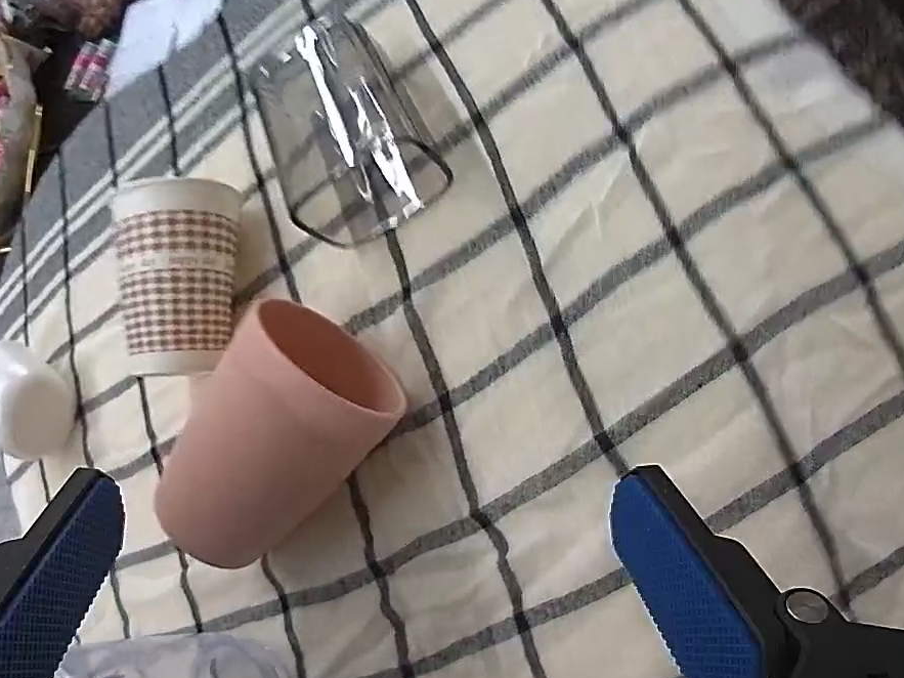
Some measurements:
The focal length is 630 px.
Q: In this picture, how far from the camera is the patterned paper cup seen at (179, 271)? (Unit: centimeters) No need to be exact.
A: 29 cm
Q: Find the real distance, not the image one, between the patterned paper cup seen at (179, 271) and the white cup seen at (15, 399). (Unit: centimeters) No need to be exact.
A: 15 cm
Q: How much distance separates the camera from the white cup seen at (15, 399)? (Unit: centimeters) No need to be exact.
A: 34 cm
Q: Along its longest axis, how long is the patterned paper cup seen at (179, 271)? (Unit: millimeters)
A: 94 mm
